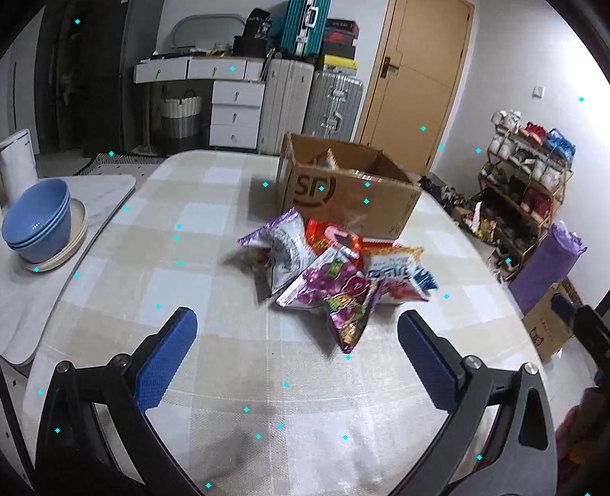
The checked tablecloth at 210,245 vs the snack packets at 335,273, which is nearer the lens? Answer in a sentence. In this photo, of the checked tablecloth at 210,245 and the snack packets at 335,273, the one closer to the camera is the snack packets.
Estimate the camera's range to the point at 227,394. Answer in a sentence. From the look of it, the point at 227,394 is 19.8 centimetres from the camera.
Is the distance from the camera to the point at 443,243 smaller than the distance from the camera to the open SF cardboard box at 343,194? No
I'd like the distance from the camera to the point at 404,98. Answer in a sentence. The point at 404,98 appears at a camera distance of 237.7 centimetres.
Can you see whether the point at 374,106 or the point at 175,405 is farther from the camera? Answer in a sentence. Depth comparison of the point at 374,106 and the point at 175,405: the farther is the point at 374,106.
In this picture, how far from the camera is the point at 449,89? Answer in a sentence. In this image, the depth of the point at 449,89 is roughly 225.8 centimetres.
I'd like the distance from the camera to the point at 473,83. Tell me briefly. The point at 473,83 sits 205.6 centimetres from the camera.
